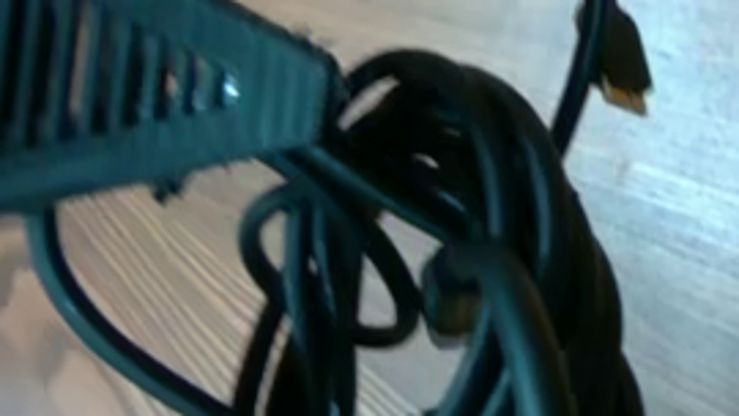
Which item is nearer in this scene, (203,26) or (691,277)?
(203,26)

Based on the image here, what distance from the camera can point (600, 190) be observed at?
1.167ft

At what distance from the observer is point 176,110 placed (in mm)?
158

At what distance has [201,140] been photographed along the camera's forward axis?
0.521ft

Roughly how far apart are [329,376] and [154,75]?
6.2cm

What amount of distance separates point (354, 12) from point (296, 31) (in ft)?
0.17

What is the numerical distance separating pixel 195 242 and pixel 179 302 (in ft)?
0.12

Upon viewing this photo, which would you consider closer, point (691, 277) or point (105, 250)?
point (691, 277)

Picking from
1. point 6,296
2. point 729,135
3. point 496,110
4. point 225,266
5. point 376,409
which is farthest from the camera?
point 6,296

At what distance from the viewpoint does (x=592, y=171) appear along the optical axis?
1.183 feet

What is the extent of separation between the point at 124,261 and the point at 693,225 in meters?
0.43

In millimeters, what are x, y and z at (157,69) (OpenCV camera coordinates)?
(-34, -23, 156)

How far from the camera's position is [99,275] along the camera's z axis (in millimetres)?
668

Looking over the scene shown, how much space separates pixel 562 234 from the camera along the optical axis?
4.95 inches

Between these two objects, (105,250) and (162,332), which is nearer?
(162,332)

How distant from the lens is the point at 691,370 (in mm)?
307

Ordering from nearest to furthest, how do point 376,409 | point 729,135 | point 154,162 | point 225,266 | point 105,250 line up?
point 154,162 < point 729,135 < point 376,409 < point 225,266 < point 105,250

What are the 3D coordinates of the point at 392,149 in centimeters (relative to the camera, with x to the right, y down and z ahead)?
(0.5, -1.1, 16.1)

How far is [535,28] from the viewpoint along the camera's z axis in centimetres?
40.5

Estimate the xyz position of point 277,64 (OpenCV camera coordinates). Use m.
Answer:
(-0.015, -0.025, 0.157)

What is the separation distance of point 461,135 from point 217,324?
1.353ft

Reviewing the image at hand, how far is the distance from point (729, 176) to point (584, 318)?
0.709ft

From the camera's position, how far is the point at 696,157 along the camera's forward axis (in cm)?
32.4
